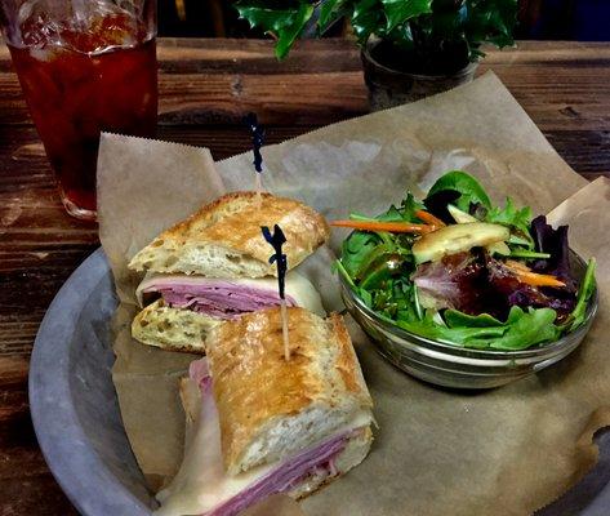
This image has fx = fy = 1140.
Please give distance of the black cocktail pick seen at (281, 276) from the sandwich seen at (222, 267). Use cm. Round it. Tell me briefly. Straight line: 9 centimeters.
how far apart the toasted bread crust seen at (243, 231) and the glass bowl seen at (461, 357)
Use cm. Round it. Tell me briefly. Looks like 14 centimeters.
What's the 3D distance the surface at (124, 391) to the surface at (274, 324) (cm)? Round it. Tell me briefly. Close to 9 centimeters.
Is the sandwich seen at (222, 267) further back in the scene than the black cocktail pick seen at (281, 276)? yes
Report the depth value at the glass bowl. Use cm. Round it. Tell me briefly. The glass bowl sits about 56 centimeters away.
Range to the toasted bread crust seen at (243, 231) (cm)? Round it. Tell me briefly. Approximately 62 centimeters.
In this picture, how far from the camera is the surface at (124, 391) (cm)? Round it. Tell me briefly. Somewhere near 58 centimeters.
